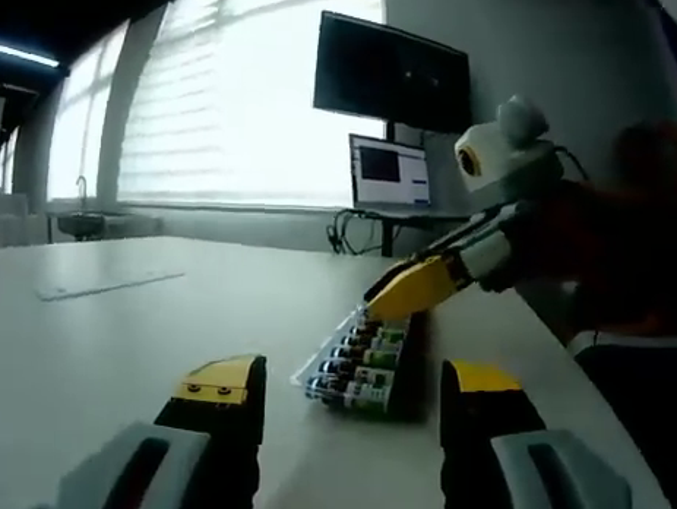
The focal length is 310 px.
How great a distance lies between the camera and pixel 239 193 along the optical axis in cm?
162.6

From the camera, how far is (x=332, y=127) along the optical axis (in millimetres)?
1436

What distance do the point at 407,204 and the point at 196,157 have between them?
134.4 cm

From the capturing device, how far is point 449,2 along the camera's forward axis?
118.8 centimetres

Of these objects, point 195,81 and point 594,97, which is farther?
point 195,81

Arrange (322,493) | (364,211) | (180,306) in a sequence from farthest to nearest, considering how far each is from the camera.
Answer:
(364,211) → (180,306) → (322,493)

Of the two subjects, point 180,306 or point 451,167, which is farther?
point 451,167

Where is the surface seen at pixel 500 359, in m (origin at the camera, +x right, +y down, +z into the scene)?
(0.152, 0.100, 0.253)

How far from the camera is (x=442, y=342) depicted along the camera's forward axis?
30.5 cm

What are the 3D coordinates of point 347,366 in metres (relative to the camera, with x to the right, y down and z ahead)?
(0.006, 0.077, 0.203)

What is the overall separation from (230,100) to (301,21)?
64.9cm

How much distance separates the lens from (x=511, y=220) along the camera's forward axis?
181mm

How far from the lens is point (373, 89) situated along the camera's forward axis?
97.9 cm

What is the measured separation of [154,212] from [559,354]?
7.263ft

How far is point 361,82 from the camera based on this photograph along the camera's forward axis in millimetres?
956

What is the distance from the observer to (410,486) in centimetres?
11.6

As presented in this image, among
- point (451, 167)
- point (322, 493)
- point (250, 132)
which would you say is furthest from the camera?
point (250, 132)

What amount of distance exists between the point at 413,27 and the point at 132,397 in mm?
1772

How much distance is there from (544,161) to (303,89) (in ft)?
5.100

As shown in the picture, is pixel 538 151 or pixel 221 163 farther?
pixel 221 163

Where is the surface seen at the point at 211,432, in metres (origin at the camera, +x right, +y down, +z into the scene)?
(-0.035, 0.049, 0.070)

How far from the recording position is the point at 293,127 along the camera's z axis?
1.502 meters

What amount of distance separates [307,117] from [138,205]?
1426 millimetres
